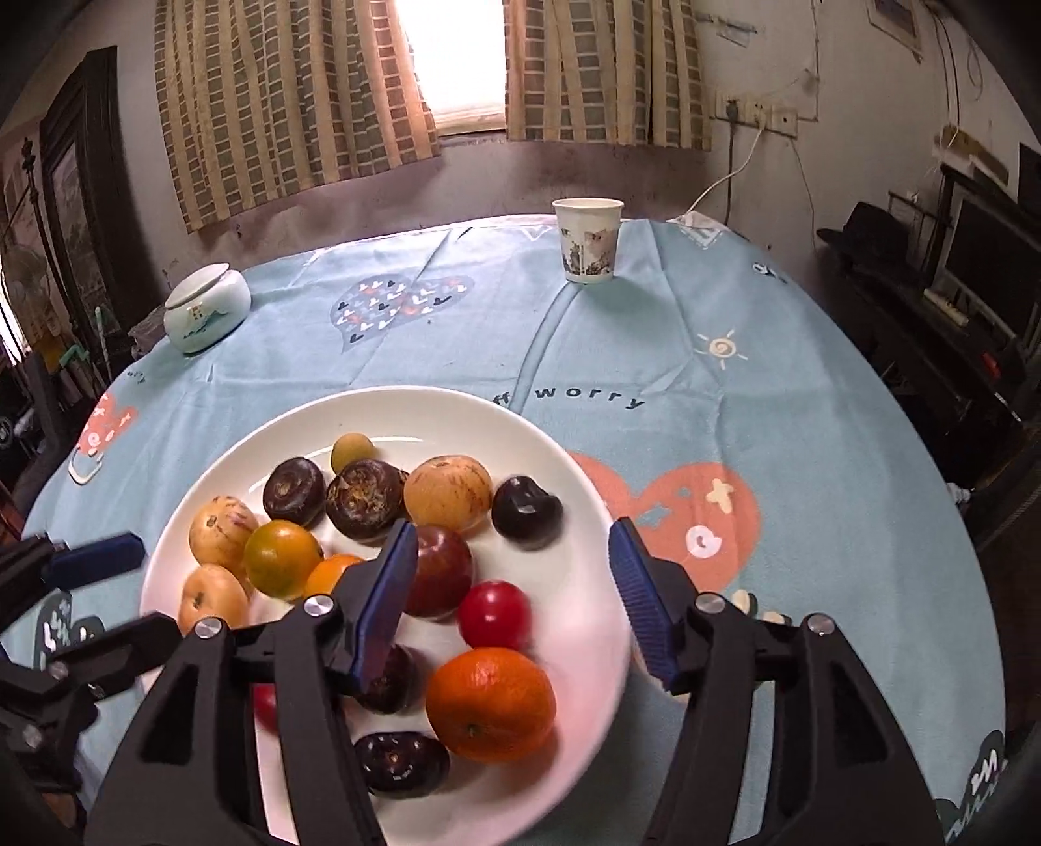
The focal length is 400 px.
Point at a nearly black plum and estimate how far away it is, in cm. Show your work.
Pixel: (526, 515)
Edge pixels: (496, 491), (556, 536)
Span in pixels = sqrt((556 - 496)^2 + (536 - 491)^2) = 75 px
Real span ≈ 3.4 cm
Depth = focal length * real span / span in pixels = 400 * 3.4 / 75 = 18.1 cm
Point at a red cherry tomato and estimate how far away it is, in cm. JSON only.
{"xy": [496, 609], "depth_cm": 13.7}
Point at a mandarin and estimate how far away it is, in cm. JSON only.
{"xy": [489, 700], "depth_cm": 10.3}
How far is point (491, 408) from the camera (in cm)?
21.3
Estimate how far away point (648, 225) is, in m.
0.466
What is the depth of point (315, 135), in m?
0.667
